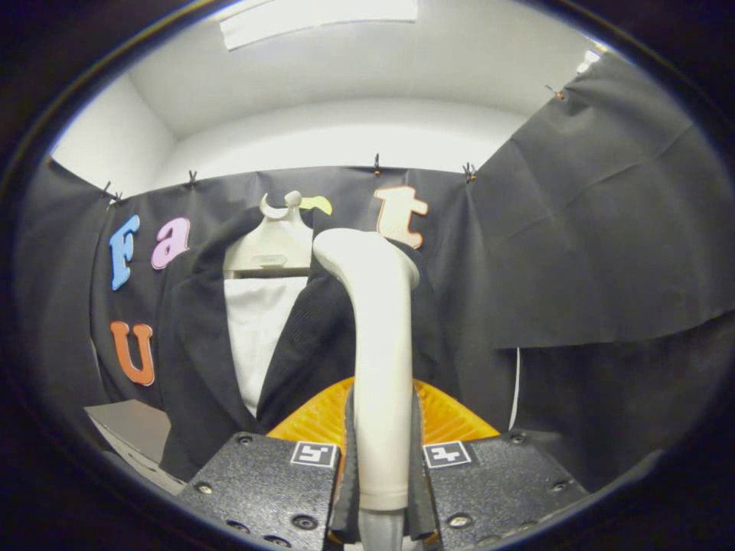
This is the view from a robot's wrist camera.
> Which has the larger distance to the camera, the white shirt at pixel (257,329) or the surface at (592,298)?
A: the surface at (592,298)
B: the white shirt at pixel (257,329)
A
> Compare the garment steamer at pixel (380,359) with the dark jacket at pixel (196,359): which one is closer to the camera?
A: the dark jacket
B: the garment steamer
B
> Could you figure out which of the surface at (361,127) and the surface at (408,194) is farther away?
A: the surface at (408,194)
B: the surface at (361,127)
B
> Say how much deeper the surface at (204,353) sits than the surface at (371,427).
A: 3.2 inches
B: 4.8 inches
C: 7.2 inches
B
> Depth estimate for the surface at (297,301), please.
A: 5.6 inches
B: 16.5 inches
C: 28.3 inches
D: 9.6 inches
D
> Estimate depth: the surface at (216,223).
A: 41.2 inches
B: 58.2 inches
C: 29.2 inches
D: 20.7 inches
C
